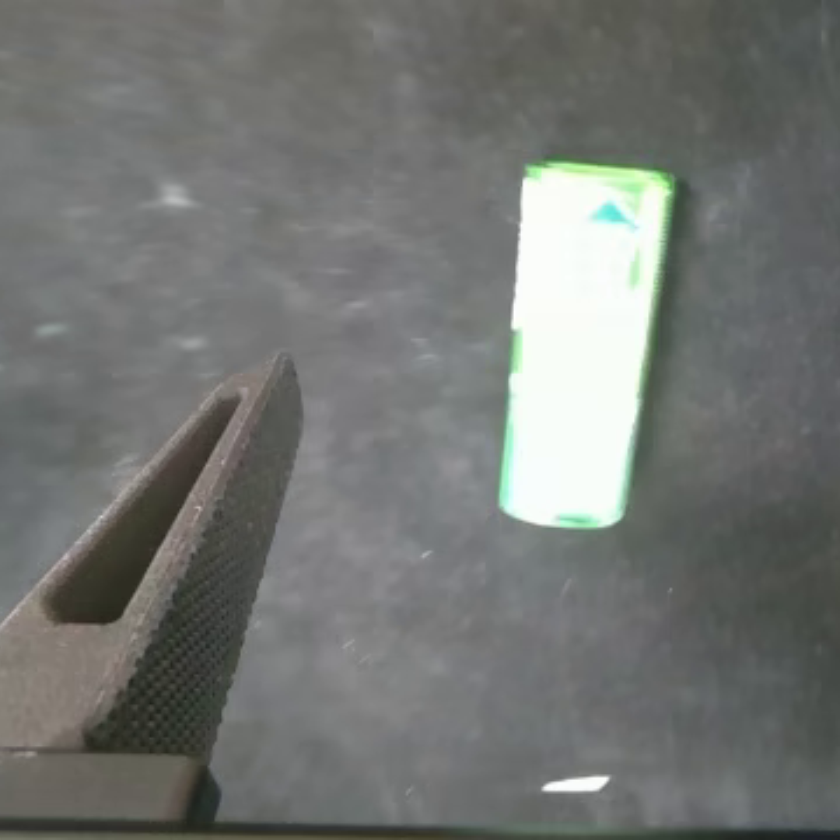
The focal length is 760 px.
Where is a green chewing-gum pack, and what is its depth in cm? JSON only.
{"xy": [598, 208], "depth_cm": 15.1}
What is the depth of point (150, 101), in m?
0.17
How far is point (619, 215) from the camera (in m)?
0.15
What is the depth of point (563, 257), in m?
0.16
